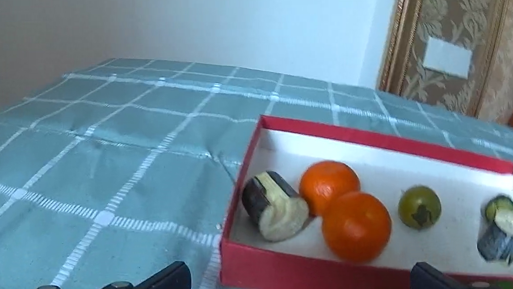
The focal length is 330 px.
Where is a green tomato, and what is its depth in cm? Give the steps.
Position in the image: (420, 207)
Edge pixels: (403, 223), (434, 192)
Span in pixels = sqrt((434 - 403)^2 + (223 - 192)^2) = 44 px
Physical span: about 3.3 cm
Distance from the camera = focal length * physical span / span in pixels = 330 * 3.3 / 44 = 24.8 cm
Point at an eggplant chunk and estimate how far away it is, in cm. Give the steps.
Position in the image: (272, 209)
Edge pixels: (247, 182), (298, 233)
Span in pixels = sqrt((298 - 247)^2 + (233 - 182)^2) = 72 px
Physical span: about 4.7 cm
Distance from the camera = focal length * physical span / span in pixels = 330 * 4.7 / 72 = 21.5 cm
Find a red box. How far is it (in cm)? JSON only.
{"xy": [310, 274], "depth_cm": 16.5}
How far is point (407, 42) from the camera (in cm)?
78.7
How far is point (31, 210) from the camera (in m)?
0.18
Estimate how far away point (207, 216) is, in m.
0.22
